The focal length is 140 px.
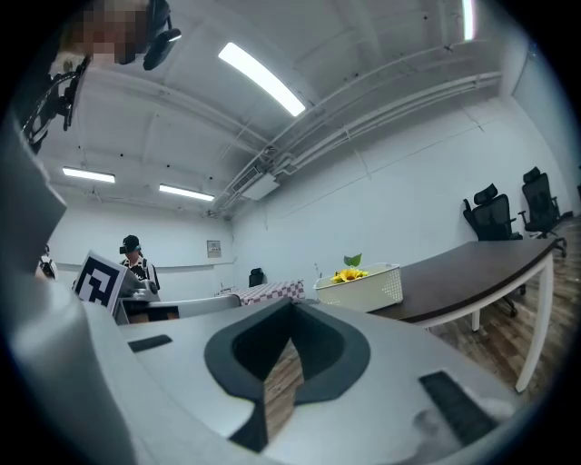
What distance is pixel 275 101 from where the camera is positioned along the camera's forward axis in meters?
1.800

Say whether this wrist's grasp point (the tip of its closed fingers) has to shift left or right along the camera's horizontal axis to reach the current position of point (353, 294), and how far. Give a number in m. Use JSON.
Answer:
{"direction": "right", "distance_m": 0.240}

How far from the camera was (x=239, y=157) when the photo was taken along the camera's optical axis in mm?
2704

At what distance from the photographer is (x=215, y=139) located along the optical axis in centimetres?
212.0

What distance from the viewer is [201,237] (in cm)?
364.0

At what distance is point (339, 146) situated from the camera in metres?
2.373

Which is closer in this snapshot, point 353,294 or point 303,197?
point 353,294

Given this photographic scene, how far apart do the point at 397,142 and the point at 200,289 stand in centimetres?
551.1

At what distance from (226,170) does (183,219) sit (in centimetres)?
199.7

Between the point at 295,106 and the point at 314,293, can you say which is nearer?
the point at 295,106

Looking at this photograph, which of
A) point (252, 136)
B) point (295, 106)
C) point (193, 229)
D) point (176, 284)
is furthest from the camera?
point (193, 229)

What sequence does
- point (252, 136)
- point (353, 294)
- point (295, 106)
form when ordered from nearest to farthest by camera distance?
1. point (353, 294)
2. point (295, 106)
3. point (252, 136)

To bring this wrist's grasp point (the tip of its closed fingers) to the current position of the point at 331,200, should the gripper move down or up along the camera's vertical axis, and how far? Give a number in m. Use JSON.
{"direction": "up", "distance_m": 0.571}

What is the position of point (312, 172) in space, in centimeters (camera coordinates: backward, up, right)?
(-272.2, 117.6, 45.6)

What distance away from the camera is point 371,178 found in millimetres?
2008

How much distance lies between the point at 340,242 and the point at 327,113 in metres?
2.286

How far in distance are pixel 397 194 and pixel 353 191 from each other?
71.0cm

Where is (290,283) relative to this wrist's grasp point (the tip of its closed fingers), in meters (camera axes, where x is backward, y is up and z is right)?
(-1.695, -0.709, -0.005)

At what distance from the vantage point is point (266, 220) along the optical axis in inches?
136.04

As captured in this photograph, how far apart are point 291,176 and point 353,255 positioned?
2154mm

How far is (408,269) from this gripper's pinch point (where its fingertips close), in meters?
1.068

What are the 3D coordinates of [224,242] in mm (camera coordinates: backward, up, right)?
(-4178, -474, -2149)

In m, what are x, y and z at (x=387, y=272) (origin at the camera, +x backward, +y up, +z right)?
(-0.431, -0.164, 0.355)

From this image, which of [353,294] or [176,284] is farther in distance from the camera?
[176,284]

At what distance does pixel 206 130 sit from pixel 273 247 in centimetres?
277.8

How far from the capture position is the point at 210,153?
7.764ft

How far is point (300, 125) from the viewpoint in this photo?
2370 millimetres
